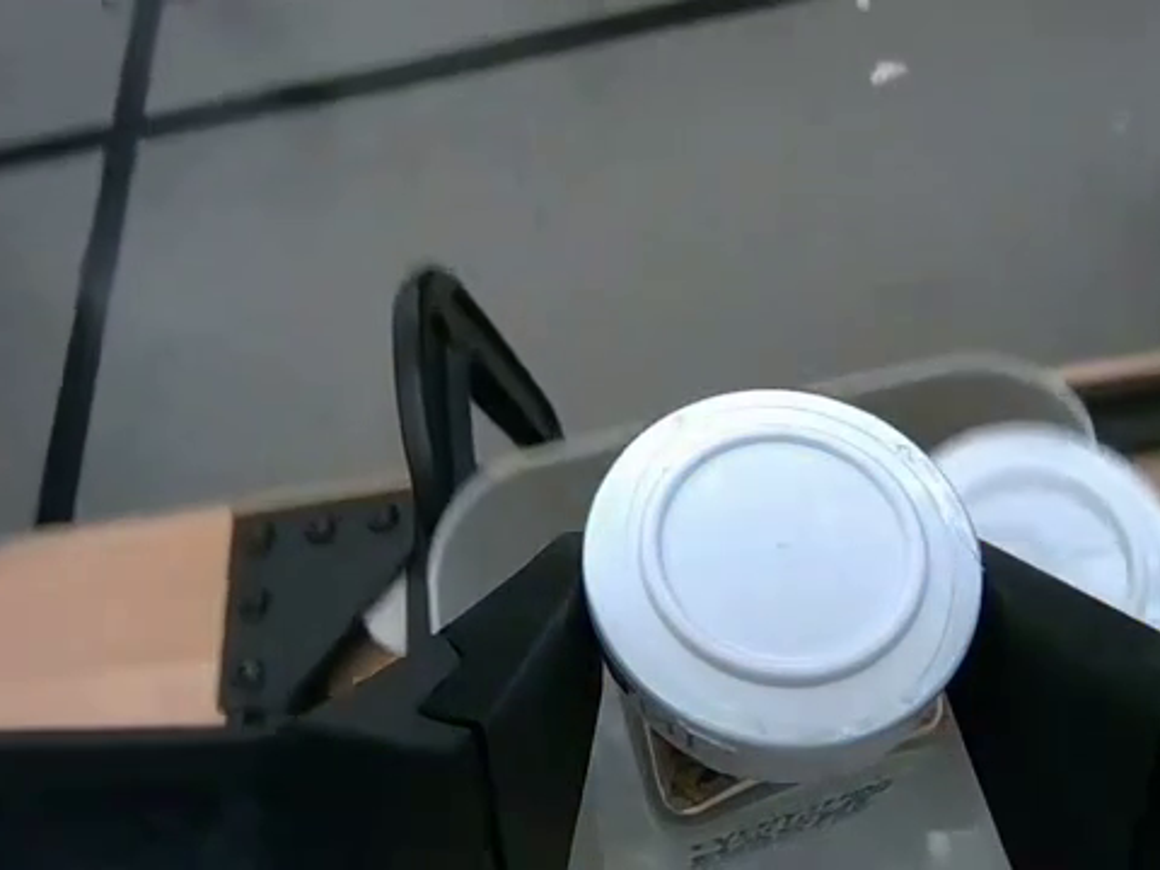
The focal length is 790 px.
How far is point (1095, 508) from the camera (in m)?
0.139
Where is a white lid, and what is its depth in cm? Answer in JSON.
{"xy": [786, 566], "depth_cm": 8.7}
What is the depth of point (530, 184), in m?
1.336
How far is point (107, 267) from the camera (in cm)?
142.7
